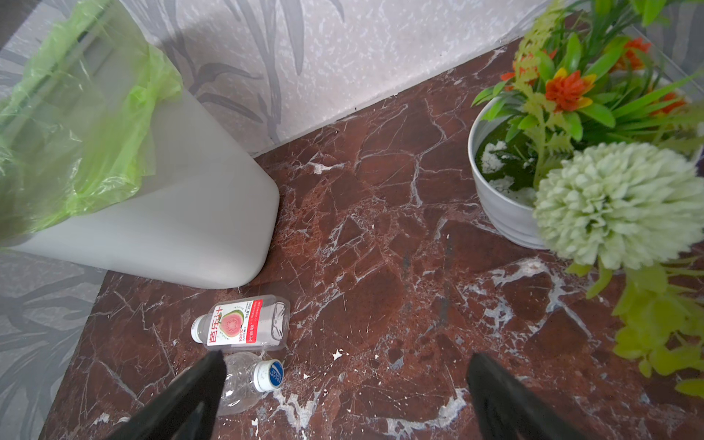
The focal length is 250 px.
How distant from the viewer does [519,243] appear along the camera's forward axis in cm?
25.4

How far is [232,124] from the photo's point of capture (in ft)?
1.795

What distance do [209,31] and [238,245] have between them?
0.330 meters

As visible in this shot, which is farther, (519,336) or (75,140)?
(519,336)

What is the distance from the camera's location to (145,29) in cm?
39.8

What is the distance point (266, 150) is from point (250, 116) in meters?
0.071

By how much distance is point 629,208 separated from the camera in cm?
11.6

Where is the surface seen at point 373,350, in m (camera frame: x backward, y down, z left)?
(-0.292, 0.142, -0.036)

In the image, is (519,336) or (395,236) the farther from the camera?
(395,236)

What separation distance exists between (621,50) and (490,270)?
0.192 metres

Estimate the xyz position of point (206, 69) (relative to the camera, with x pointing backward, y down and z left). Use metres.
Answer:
(-0.452, -0.260, 0.248)

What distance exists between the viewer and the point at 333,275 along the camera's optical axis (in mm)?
357

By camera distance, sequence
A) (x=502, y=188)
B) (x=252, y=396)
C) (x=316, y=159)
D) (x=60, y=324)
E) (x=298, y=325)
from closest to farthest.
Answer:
(x=502, y=188) < (x=252, y=396) < (x=298, y=325) < (x=316, y=159) < (x=60, y=324)

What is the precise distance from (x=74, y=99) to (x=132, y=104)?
0.137 feet

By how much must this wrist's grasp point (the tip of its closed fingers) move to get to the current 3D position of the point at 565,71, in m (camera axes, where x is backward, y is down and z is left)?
(-0.060, -0.138, -0.139)

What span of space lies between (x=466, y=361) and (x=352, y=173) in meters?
0.289

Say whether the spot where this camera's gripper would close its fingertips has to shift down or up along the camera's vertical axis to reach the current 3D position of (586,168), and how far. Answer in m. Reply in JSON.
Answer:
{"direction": "up", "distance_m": 0.077}

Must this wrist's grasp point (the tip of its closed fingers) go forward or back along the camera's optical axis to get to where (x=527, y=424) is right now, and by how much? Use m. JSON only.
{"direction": "back", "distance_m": 0.030}

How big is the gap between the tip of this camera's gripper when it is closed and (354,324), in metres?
0.232

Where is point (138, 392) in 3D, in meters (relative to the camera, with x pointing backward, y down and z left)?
(-0.436, 0.282, 0.361)

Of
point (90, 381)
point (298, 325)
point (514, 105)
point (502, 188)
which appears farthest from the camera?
point (90, 381)

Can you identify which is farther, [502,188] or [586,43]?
[502,188]

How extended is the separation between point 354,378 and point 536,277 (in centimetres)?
22.2

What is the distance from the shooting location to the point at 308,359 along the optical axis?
0.323m

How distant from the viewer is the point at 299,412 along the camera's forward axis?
0.986 feet

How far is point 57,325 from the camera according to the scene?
0.621 m

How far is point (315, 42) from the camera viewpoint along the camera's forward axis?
418 mm
